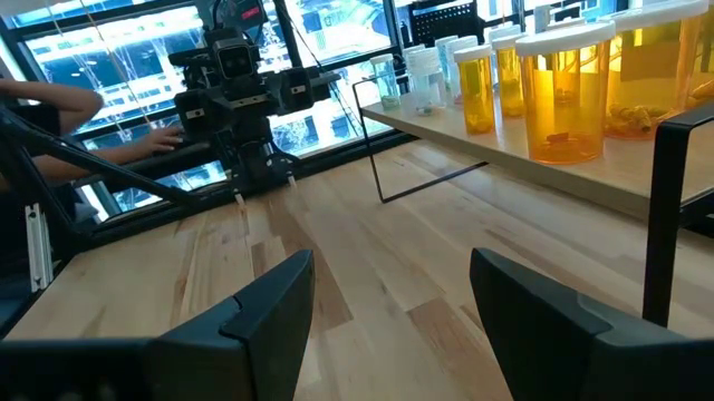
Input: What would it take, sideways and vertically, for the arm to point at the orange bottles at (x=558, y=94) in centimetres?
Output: 8.9 to the right / 4.2 up
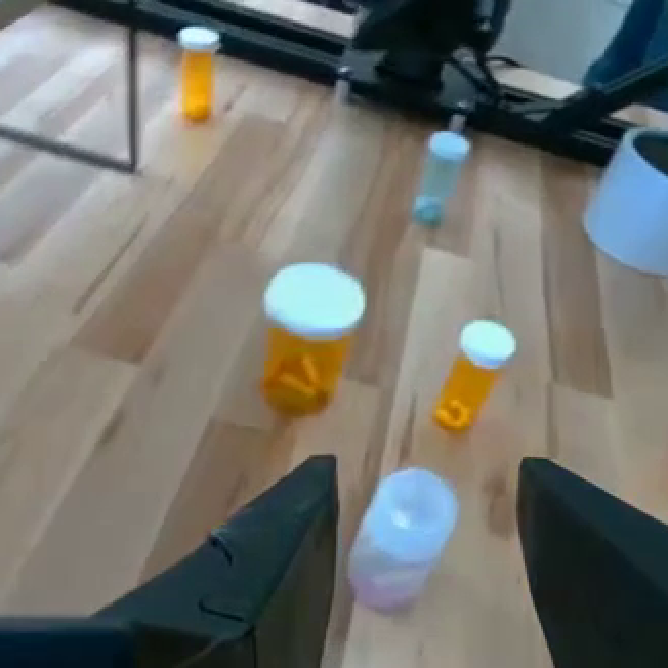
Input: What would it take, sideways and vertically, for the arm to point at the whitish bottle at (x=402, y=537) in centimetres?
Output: 0.2 to the left / 8.6 down
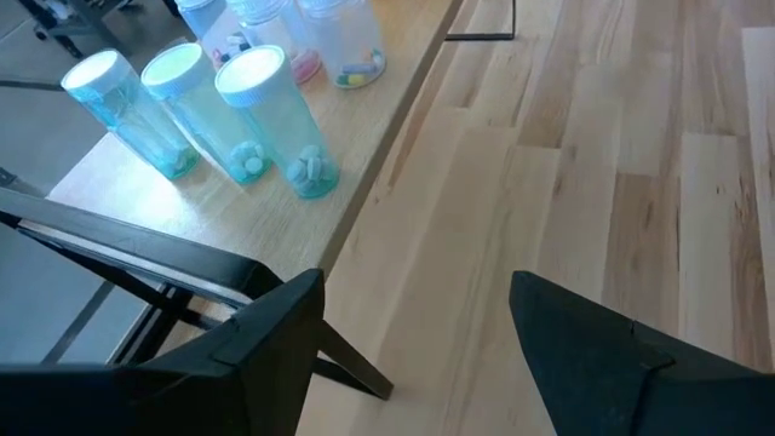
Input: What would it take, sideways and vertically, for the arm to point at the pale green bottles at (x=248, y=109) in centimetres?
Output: 5.9 to the left / 4.6 up
